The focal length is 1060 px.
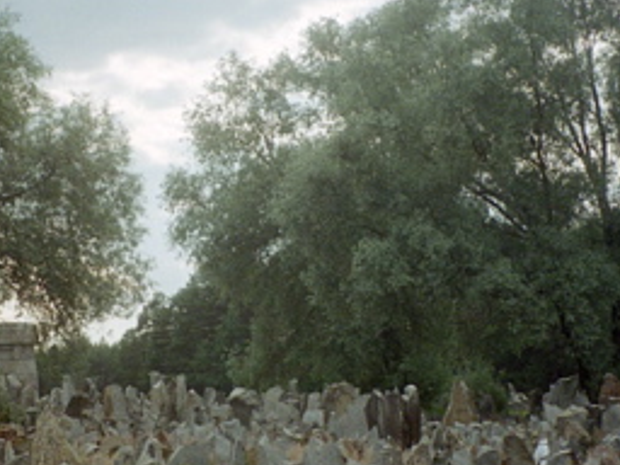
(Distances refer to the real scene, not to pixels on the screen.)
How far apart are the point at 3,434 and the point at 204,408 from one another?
604cm

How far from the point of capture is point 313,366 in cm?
3002

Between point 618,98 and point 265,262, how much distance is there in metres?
10.6

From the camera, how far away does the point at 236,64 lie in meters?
34.4

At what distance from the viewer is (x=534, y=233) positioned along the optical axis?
25.6 meters

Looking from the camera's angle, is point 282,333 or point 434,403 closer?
point 434,403

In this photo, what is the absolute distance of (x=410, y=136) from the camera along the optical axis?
1029 inches

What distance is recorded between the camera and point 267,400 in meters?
18.6

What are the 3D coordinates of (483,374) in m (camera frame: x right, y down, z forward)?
(4.08, 3.38, 25.38)

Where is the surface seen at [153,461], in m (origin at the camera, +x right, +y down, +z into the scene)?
(-1.28, 1.87, 8.46)

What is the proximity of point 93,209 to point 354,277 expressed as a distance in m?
6.20

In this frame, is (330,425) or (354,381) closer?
(330,425)

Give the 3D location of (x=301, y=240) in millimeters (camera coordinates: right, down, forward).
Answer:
(-236, 235, 26966)

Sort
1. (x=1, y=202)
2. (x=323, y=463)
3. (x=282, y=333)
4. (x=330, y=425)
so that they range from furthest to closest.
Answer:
(x=282, y=333) > (x=1, y=202) > (x=330, y=425) > (x=323, y=463)

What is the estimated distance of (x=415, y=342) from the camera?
26.5m

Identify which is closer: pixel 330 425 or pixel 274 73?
pixel 330 425

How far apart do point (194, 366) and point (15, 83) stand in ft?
88.0

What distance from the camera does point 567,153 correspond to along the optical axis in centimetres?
2672

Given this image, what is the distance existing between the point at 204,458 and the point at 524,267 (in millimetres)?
15292

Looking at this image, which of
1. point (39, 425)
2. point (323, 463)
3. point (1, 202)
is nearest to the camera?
point (323, 463)

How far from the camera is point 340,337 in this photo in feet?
88.9

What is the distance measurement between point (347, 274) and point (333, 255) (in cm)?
65

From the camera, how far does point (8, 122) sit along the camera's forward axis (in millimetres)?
20302
